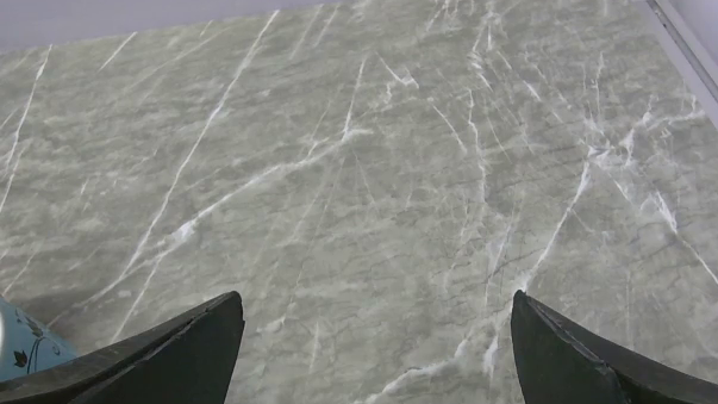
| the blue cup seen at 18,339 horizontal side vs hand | Left. |
